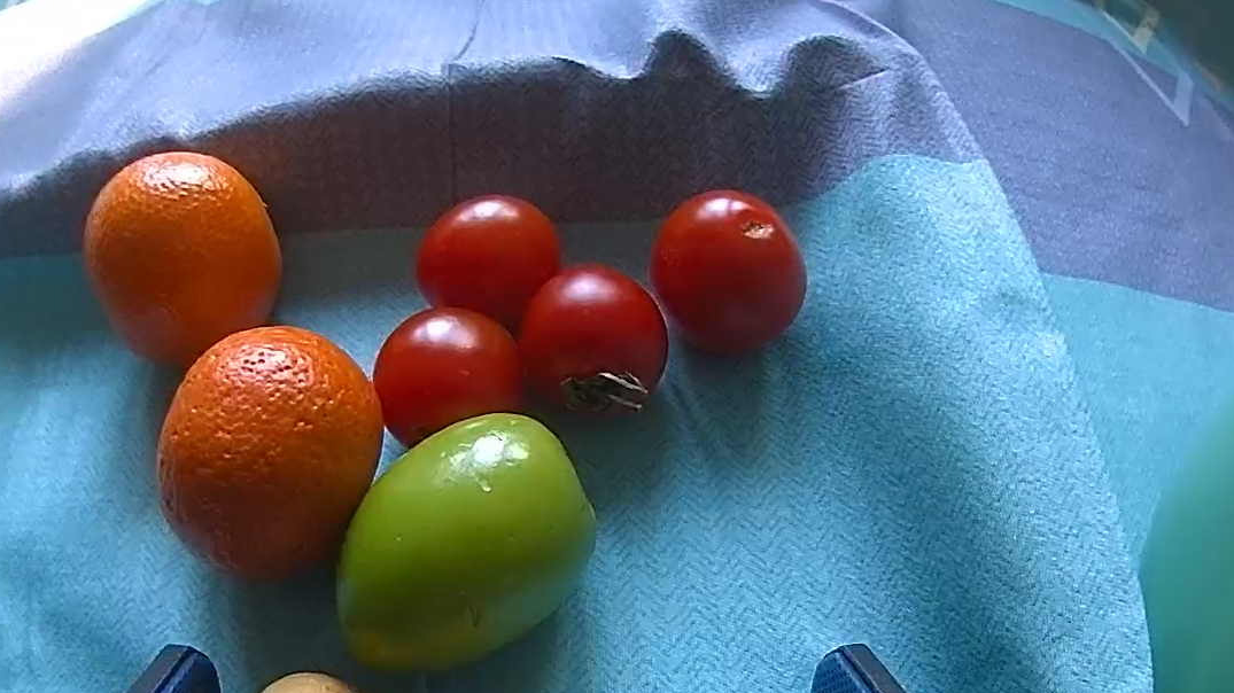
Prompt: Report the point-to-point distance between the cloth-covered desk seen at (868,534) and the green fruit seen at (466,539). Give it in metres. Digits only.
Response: 0.072

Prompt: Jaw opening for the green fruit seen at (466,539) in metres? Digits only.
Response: 0.040

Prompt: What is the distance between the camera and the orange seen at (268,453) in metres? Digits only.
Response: 0.099

